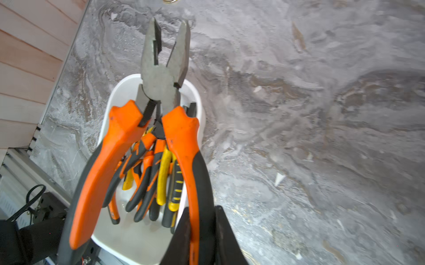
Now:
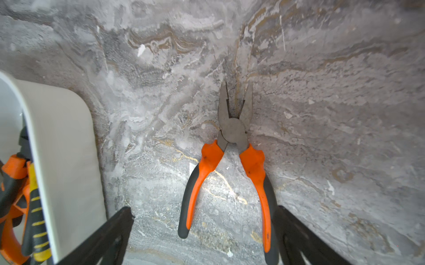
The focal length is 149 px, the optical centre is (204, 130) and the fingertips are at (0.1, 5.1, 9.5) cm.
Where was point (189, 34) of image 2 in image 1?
[297, 89]
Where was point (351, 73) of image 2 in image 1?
out of view
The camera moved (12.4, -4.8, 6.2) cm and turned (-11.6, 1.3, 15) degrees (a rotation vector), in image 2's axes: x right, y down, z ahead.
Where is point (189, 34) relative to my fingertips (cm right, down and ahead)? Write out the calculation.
Same point in image 1: (297, 89)
Lens distortion: small
Without the rotation = (297, 89) rotated by (11.6, -1.3, -15) degrees = (282, 30)
Disparity in x = 282 − 189 = 93 px
Pixels from centre = 282 − 204 = 78 px
Depth = (focal length × move right − pixels from centre × move ahead) / disparity = (149 × 12.4 − 78 × 6.2) / 93 = (1847.6 − 483.6) / 93 = 1364 / 93 = 14.7 cm
Right of the camera ≈ -1.5 cm
Down from the camera ≈ -8.9 cm
From the fingertips = (right, down, depth) − fingertips = (-1.5, -8.9, 14.7) − (0.1, 5.1, 9.5) = (-1.6, -14.0, 5.2) cm
Between the fingers? no
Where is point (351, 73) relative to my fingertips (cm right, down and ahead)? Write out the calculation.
Same point in image 1: out of view, so can't triangulate
Estimated depth ≈ 11.4 cm
Right of the camera ≈ 11.3 cm
Down from the camera ≈ -4.1 cm
From the fingertips = (right, down, depth) − fingertips = (11.3, -4.1, 11.4) − (0.1, 5.1, 9.5) = (11.2, -9.2, 1.9) cm
Between the fingers? no
